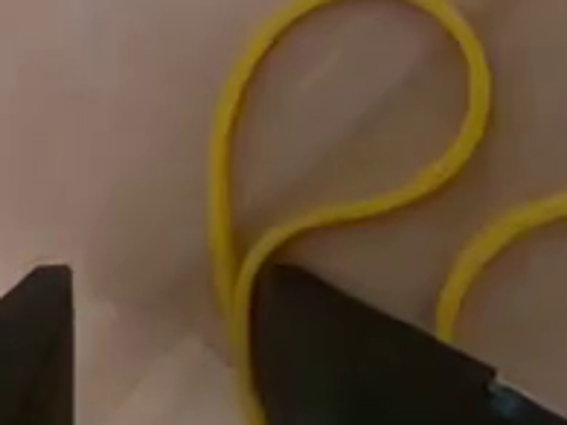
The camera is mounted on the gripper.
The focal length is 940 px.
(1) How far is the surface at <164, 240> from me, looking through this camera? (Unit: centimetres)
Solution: ~10.8 cm
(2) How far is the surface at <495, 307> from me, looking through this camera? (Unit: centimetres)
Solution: ~10.6 cm
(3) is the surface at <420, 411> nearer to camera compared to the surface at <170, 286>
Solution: Yes
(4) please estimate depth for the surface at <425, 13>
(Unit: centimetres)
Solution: ~9.7 cm
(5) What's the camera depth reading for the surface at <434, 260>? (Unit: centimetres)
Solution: ~10.5 cm
